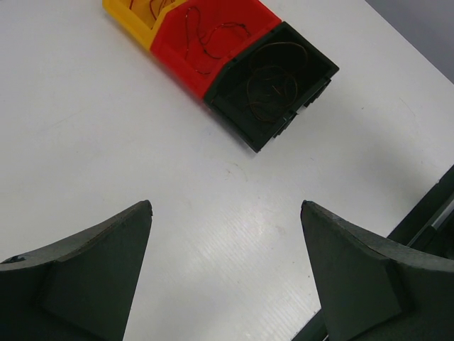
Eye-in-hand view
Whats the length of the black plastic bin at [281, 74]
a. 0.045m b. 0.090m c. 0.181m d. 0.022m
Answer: c
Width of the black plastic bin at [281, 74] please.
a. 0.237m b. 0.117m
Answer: b
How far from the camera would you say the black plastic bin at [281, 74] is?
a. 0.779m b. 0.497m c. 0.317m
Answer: b
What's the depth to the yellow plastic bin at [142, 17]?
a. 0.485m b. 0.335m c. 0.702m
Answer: a
